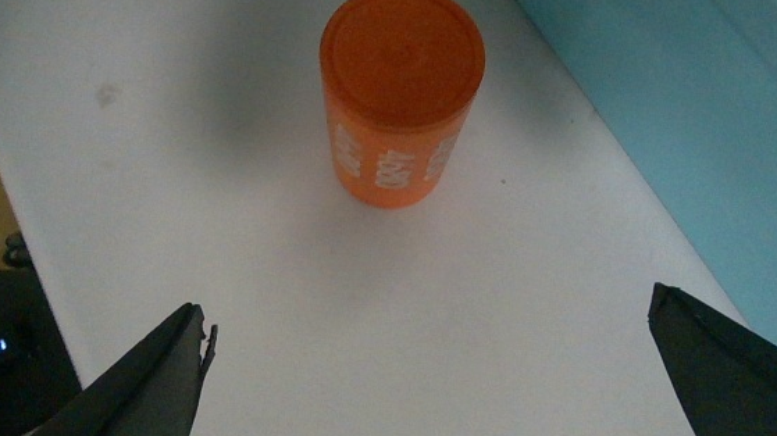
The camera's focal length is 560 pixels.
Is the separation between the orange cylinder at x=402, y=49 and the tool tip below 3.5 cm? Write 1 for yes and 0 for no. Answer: 0
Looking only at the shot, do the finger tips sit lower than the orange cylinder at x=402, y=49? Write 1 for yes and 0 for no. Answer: 1
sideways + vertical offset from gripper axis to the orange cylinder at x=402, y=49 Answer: right: 0.3 cm; up: 2.6 cm
